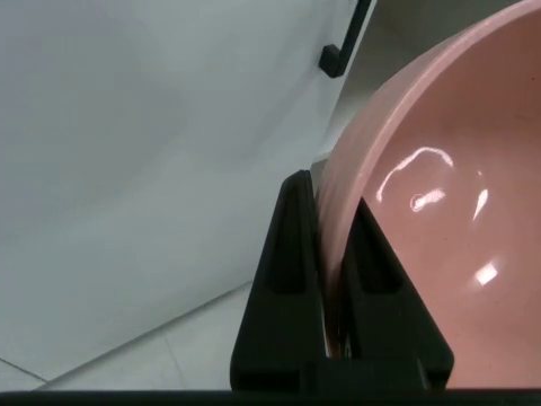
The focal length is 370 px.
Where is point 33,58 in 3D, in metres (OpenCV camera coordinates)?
(-0.121, -0.074, 0.195)

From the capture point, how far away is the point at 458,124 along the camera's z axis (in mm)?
145

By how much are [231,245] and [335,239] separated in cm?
43.1

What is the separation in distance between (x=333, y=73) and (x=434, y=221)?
19.2 cm

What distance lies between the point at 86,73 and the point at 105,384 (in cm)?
60.2

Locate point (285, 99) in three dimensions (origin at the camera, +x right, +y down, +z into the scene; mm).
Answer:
(14, -94, 337)

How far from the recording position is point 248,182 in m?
0.410

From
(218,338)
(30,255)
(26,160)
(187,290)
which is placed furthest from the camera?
(218,338)

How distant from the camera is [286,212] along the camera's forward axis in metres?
0.102

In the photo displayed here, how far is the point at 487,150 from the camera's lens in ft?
0.499

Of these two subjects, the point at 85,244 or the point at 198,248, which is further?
the point at 198,248

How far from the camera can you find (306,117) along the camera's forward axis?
1.239ft

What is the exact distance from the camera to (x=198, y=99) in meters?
0.278

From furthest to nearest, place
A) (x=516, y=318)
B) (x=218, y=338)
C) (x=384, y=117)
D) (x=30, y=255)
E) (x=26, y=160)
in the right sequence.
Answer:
(x=218, y=338) → (x=30, y=255) → (x=26, y=160) → (x=516, y=318) → (x=384, y=117)

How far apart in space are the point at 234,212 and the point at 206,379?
0.397 m

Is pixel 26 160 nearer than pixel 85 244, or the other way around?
pixel 26 160

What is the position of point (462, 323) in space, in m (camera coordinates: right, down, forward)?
(0.087, 0.054, 0.160)

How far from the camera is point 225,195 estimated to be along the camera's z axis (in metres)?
0.403

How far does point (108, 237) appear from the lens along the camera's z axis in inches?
13.52

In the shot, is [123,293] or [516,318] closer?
[516,318]

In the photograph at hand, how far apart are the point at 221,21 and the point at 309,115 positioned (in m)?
0.159

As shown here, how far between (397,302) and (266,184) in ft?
1.204

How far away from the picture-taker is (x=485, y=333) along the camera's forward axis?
158 mm
